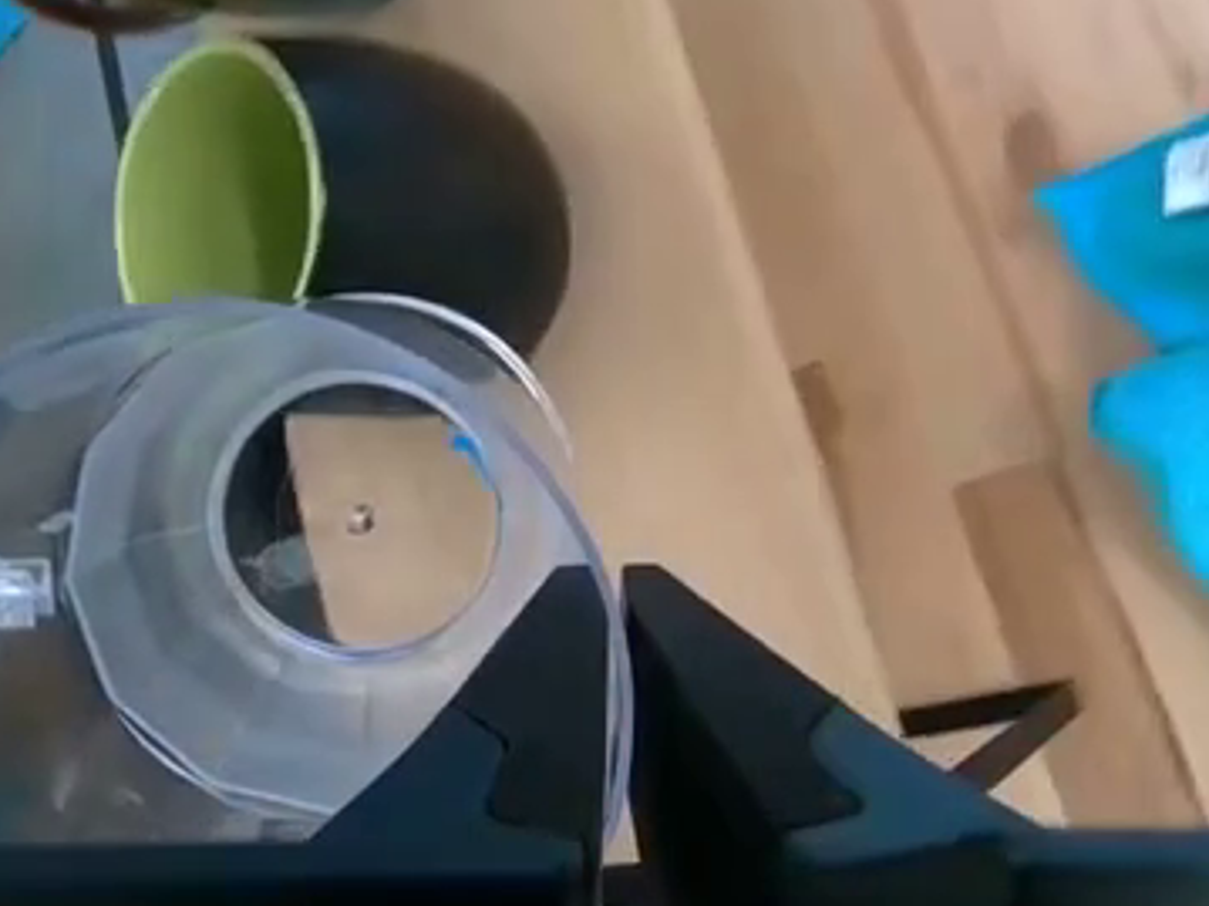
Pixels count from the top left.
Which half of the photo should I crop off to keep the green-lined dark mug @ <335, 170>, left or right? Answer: Right.
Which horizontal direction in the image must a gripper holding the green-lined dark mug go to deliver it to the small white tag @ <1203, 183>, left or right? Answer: Right.
